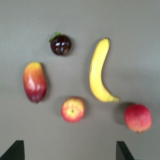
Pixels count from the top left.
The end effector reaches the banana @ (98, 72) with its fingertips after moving 62 millimeters to the right, 87 millimeters up and 289 millimeters forward.
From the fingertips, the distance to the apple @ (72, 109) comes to 276 millimeters.
